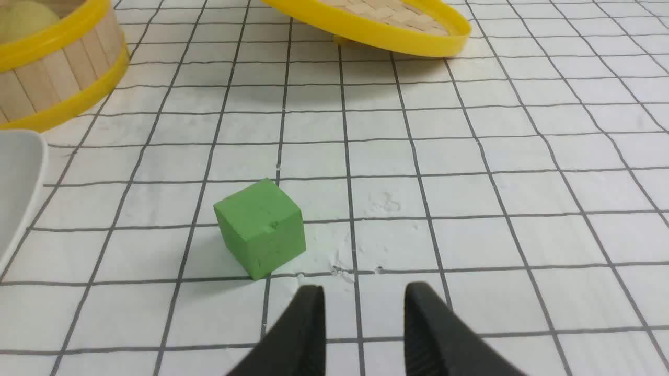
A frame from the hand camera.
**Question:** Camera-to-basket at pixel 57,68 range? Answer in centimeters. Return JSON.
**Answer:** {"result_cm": 34.8}

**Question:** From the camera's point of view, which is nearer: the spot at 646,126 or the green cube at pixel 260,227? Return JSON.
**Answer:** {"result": "green cube at pixel 260,227"}

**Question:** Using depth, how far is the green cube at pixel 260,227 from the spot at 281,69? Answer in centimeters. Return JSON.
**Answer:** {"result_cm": 22.5}

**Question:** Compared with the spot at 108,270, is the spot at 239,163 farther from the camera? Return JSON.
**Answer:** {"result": true}

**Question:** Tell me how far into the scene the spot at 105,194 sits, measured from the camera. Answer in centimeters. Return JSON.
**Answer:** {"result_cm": 31.0}

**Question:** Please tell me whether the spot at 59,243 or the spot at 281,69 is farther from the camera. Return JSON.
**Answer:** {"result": "spot at 281,69"}

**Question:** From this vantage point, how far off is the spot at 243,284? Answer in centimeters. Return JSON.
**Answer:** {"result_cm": 25.7}

